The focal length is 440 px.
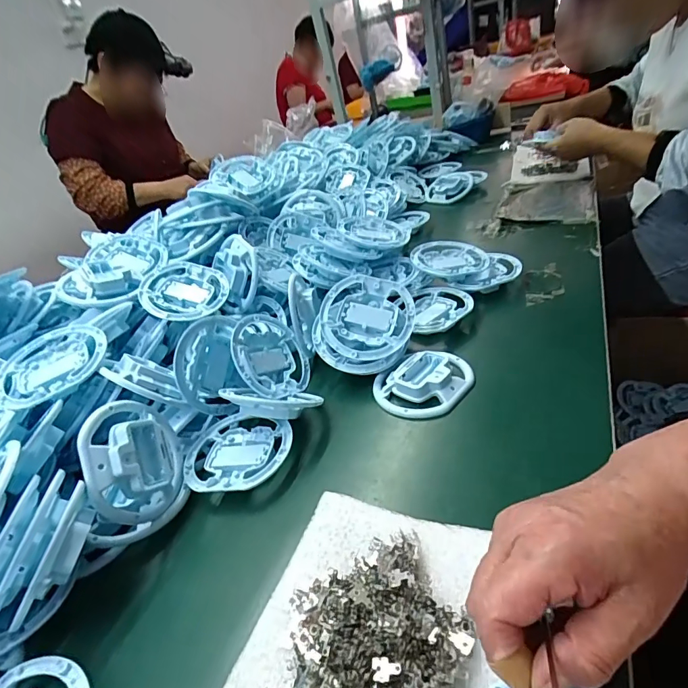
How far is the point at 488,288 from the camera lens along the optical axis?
599mm

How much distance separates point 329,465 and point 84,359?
0.266 m

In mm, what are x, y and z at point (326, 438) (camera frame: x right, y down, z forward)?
(-18, 97, 456)

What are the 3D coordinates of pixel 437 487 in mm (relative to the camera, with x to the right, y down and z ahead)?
(77, 118, 363)

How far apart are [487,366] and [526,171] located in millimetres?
636

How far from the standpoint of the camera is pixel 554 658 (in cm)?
19.8

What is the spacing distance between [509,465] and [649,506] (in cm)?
14.8

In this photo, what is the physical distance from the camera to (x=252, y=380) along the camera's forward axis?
474 millimetres

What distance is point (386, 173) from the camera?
97.3 centimetres

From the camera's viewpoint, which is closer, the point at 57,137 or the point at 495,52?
the point at 57,137

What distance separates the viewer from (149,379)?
444 millimetres

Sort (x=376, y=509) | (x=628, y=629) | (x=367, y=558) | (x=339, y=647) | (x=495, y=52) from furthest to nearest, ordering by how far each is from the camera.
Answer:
1. (x=495, y=52)
2. (x=376, y=509)
3. (x=367, y=558)
4. (x=339, y=647)
5. (x=628, y=629)

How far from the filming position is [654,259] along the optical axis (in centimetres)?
83.6

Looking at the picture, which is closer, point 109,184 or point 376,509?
point 376,509

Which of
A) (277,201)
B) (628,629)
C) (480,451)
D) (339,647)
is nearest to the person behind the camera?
(628,629)

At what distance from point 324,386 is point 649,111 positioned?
739 mm

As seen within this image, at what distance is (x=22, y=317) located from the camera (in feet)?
1.877

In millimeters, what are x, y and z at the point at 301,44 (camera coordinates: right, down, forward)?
(-223, -1578, 2340)

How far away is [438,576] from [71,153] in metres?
1.590

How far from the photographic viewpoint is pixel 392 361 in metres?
0.492

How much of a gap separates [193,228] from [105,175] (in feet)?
3.178

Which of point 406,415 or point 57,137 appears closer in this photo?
point 406,415

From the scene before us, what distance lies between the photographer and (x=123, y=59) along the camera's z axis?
139.0 cm
